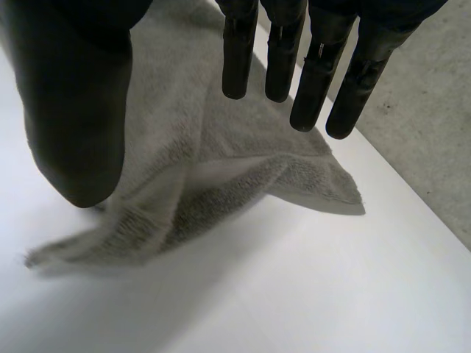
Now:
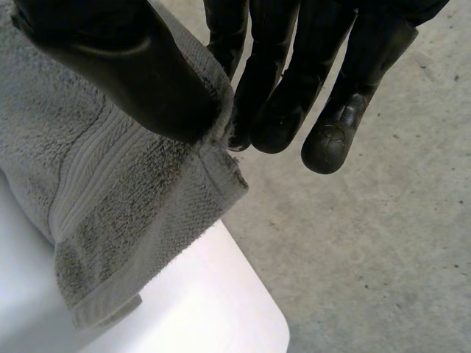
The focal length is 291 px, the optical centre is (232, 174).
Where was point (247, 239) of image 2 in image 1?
[438, 194]
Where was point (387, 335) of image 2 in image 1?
out of view
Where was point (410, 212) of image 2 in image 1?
out of view
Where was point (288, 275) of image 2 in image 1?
out of view
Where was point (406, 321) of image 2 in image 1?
out of view
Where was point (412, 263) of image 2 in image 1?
out of view
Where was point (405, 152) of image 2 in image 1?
out of view
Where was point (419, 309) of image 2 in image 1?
out of view
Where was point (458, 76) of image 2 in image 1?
out of view
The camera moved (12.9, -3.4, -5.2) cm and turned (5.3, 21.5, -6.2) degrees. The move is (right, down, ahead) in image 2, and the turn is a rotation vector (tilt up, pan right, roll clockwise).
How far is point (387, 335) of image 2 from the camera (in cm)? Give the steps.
In image 1: out of view, so can't triangulate
Depth by eye ≈ 63.7 cm
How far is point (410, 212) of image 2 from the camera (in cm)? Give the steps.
In image 1: out of view, so can't triangulate
Depth by eye ≈ 60.5 cm
